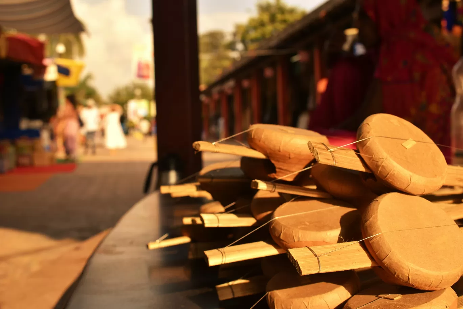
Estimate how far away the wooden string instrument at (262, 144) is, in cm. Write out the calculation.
Edges: (194, 142), (309, 163)
True size: about 24.0 cm
Size in the image = sqrt((309 - 194)^2 + (163 - 142)^2) = 117 px
Focal length: about 410 px
Depth = focal length * true size / size in the image = 410 * 24.0 / 117 = 84.1 cm
